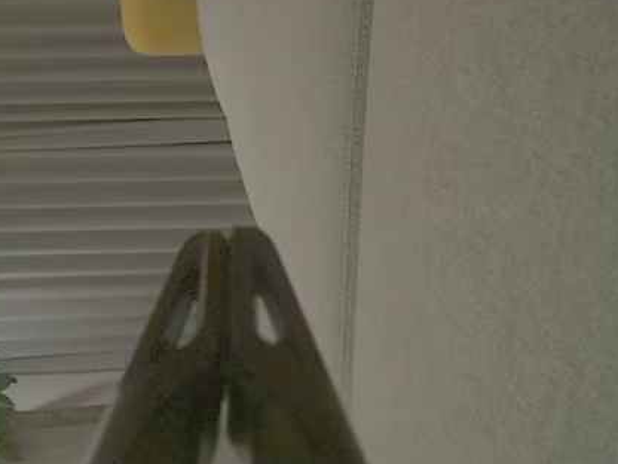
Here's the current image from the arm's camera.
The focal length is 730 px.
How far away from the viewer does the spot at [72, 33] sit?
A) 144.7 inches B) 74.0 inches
A) 144.7 inches
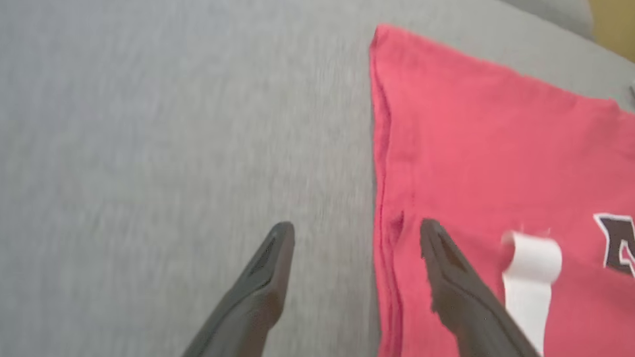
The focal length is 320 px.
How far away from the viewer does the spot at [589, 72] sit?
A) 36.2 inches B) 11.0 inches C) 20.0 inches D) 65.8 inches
B) 11.0 inches
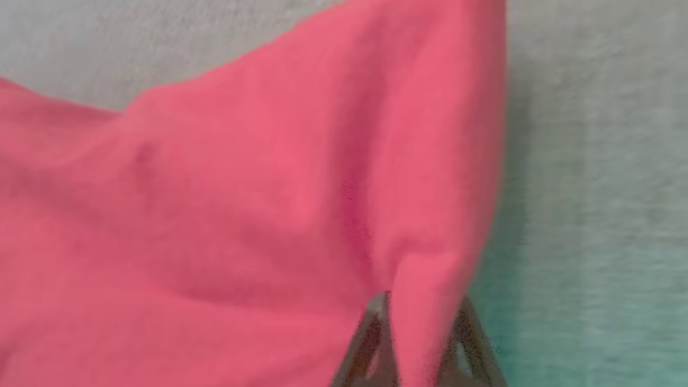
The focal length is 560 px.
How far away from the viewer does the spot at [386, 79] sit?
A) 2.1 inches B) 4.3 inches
B) 4.3 inches
